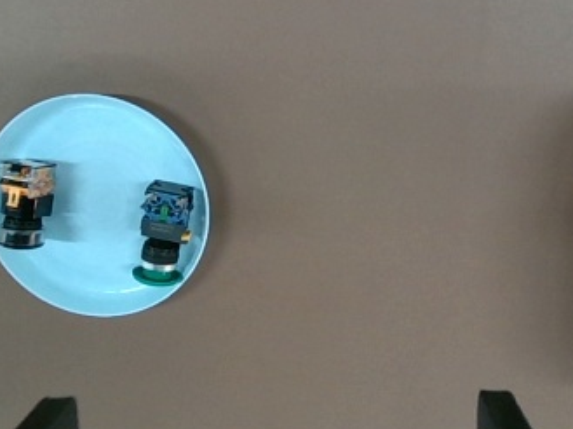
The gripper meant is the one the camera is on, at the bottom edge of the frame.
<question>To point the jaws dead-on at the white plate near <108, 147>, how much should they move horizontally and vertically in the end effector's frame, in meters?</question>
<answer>Shift 0.161m to the left and 0.035m up.</answer>
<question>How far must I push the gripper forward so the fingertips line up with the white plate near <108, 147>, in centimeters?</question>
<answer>Roughly 37.0cm.</answer>
